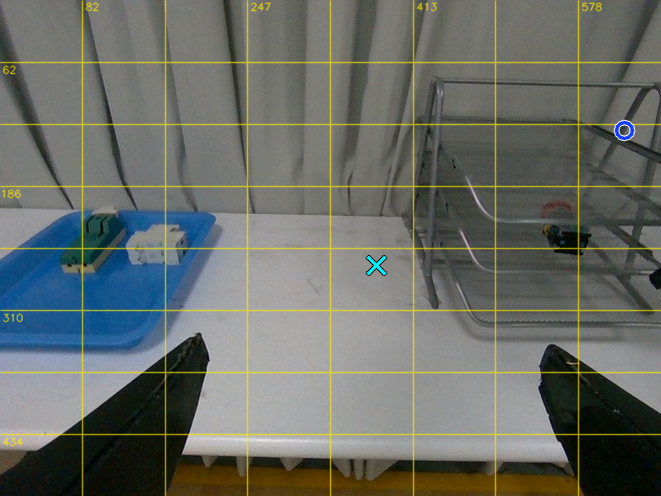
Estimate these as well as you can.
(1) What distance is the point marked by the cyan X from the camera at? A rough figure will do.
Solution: Its depth is about 62 cm.
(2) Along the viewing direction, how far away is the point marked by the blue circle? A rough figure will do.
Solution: Close to 61 cm.
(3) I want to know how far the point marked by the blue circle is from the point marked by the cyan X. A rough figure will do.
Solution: Best guess: 42 cm.
